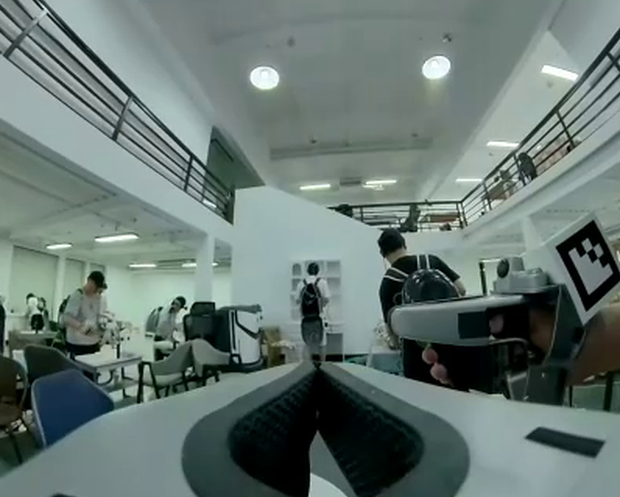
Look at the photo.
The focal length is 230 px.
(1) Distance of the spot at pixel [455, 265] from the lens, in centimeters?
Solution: 703.8
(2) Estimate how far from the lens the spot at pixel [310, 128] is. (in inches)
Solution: 264.6
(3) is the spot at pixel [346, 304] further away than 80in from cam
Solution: yes
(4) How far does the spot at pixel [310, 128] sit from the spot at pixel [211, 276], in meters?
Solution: 5.239
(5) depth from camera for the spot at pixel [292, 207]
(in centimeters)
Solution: 528.9
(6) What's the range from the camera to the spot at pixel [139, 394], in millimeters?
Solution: 1698
